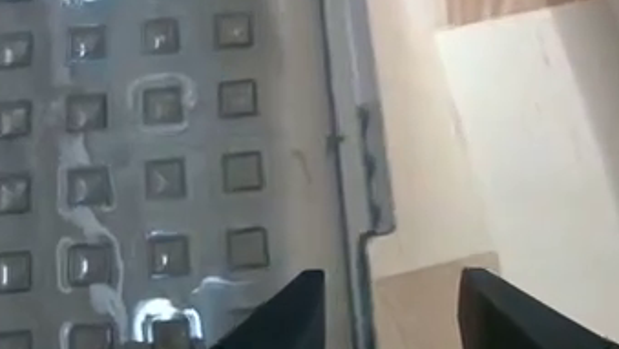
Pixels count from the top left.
Can you tell how far the lid near x=42, y=112 is from the camera?
Approx. 14.1 centimeters
What's the depth of the spot at pixel x=581, y=181 in this frame?
Approx. 13.9 centimeters
Report the point-to-point distance between the lid near x=42, y=112 and the spot at pixel x=187, y=41.
Approx. 3.7 centimeters
From the camera, how far is the spot at pixel x=473, y=37?
Approx. 14.8 centimeters
